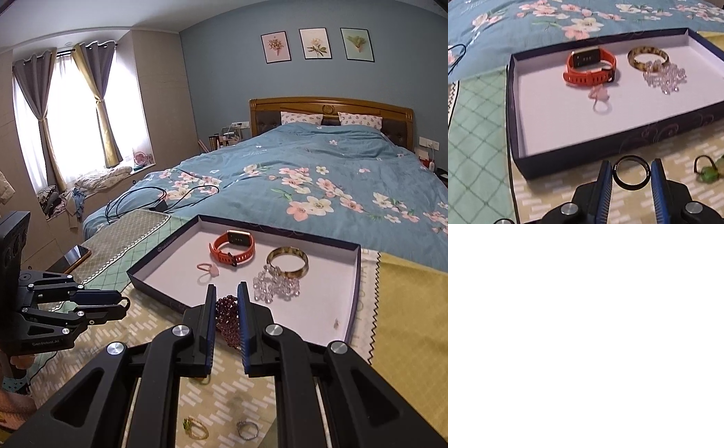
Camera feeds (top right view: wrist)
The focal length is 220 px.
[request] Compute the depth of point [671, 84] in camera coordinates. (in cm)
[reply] Roughly 27.0 cm.
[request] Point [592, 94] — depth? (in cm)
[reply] Roughly 26.0 cm.
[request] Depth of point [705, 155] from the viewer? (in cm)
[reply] Roughly 18.8 cm.
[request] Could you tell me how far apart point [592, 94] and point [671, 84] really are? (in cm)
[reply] Roughly 10.4 cm.
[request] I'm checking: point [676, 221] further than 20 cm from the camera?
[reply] No.
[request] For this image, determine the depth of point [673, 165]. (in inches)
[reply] Roughly 7.3 in.
